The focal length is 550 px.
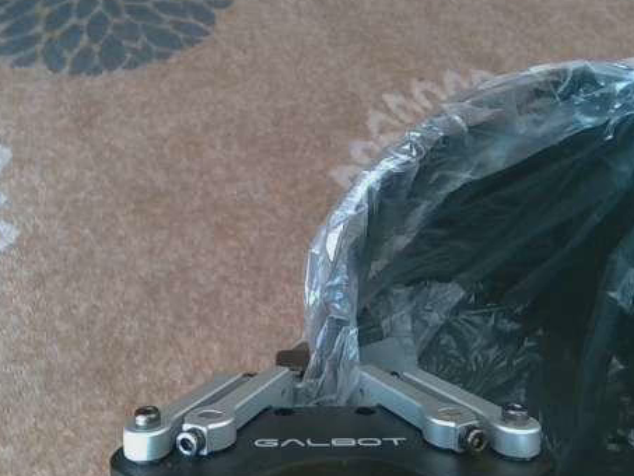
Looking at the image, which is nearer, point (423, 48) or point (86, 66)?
point (86, 66)

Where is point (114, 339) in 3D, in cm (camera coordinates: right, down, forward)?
(-17.3, 8.7, 46.1)

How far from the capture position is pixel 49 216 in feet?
1.678

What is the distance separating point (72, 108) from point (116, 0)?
7.52 inches

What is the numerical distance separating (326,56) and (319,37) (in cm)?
3.6

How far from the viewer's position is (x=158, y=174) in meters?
0.556

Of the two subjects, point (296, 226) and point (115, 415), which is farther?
point (296, 226)

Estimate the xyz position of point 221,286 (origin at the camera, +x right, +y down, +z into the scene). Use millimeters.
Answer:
(-87, 44, 502)

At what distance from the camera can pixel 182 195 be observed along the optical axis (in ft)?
1.794

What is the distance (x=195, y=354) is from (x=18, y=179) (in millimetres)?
255

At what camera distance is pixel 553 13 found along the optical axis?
0.800 metres

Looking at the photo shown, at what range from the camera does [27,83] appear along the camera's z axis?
1.944 feet

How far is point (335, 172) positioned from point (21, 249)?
31.7 cm

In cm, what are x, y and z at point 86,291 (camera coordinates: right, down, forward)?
(-20.5, 4.8, 47.8)

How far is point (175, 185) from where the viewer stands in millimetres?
552

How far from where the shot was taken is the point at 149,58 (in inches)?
25.18

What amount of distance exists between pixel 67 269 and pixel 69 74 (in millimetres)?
253

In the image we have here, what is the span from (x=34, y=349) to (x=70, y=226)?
122 millimetres

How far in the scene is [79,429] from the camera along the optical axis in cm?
42.0

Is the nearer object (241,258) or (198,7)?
(241,258)

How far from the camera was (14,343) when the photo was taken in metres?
0.445

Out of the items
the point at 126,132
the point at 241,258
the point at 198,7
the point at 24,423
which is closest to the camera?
the point at 24,423

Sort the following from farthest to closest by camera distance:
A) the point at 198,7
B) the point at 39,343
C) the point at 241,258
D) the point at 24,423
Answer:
the point at 198,7 → the point at 241,258 → the point at 39,343 → the point at 24,423
